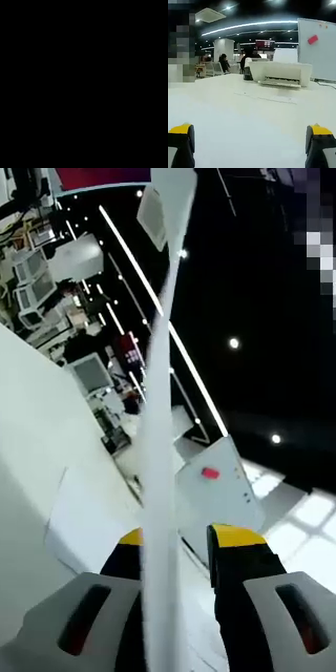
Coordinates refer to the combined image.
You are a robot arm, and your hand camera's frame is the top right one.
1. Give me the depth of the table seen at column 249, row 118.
~25.5 centimetres.
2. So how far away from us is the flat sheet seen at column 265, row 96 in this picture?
~42.6 centimetres.
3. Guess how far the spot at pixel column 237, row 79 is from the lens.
~79.2 centimetres.
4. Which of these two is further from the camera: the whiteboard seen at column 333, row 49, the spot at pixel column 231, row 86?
The whiteboard seen at column 333, row 49.
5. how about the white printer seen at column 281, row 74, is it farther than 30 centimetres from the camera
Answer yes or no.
Yes.
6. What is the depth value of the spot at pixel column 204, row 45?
~501.4 centimetres.
